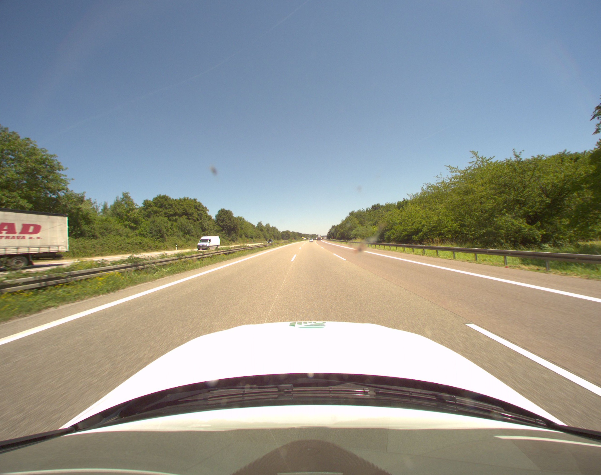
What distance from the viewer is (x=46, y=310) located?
5.43m

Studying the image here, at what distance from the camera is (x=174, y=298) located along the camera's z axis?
19.9ft

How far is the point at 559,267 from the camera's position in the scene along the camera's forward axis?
1079cm

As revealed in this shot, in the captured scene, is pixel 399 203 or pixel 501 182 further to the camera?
pixel 399 203

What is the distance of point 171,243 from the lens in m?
49.5

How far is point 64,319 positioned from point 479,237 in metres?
27.6

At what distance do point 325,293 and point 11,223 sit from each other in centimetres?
2133

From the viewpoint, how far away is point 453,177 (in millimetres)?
29292

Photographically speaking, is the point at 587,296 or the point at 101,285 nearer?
the point at 587,296

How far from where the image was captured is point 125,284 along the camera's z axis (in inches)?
317

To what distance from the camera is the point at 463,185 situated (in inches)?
1034

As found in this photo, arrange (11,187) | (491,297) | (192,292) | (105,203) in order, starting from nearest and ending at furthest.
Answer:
(491,297)
(192,292)
(11,187)
(105,203)

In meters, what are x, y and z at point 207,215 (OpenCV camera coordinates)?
(-31.64, -6.78, 73.39)

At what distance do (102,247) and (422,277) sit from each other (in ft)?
135

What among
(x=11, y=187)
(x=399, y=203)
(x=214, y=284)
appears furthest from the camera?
(x=399, y=203)

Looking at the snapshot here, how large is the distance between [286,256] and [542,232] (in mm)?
19042

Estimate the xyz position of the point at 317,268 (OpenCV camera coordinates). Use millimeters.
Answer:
(629, 1638, 11399)

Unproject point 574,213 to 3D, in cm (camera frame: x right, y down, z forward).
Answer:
(1639, -136, 1364)

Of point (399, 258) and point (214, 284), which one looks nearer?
point (214, 284)

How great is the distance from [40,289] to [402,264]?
14.3 m

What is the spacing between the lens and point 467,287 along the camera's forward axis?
21.8ft

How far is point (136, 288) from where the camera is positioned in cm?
756

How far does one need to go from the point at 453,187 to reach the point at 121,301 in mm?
34792
